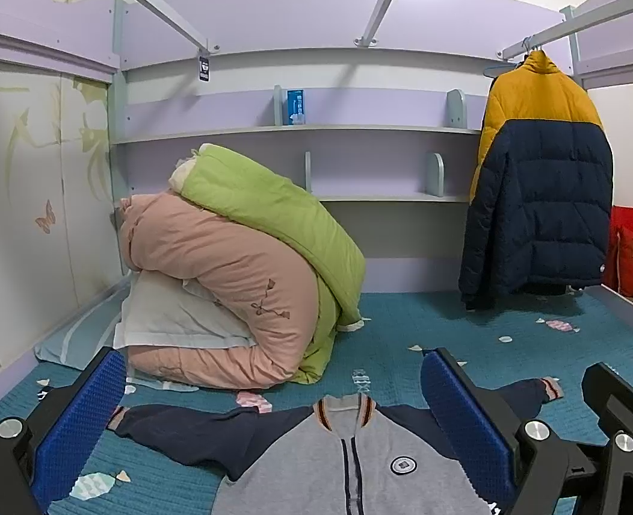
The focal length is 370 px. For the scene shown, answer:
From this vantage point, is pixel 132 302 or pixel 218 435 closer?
pixel 218 435

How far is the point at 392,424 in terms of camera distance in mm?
726

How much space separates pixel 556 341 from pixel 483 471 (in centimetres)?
118.7

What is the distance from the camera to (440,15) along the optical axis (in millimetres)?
1119

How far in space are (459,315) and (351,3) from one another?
1.165 m

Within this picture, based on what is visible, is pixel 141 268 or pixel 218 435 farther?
pixel 141 268

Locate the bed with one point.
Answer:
(424,341)

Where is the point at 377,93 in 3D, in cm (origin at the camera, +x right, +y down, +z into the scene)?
(23.2, -58.7, 123.6)

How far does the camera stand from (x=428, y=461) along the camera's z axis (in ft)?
2.000

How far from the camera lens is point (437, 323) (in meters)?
1.173

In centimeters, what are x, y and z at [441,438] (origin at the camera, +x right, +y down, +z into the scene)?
(26.4, 36.8, 66.7)

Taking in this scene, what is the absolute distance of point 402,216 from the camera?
1.366 meters

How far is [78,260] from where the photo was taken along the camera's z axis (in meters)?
1.040

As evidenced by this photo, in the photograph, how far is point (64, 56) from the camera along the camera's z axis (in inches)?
32.14

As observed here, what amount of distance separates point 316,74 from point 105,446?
4.265 ft

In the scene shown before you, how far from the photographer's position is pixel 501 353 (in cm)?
97.0

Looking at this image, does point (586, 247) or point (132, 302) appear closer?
point (132, 302)

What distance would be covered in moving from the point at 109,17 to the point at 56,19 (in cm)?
34.4
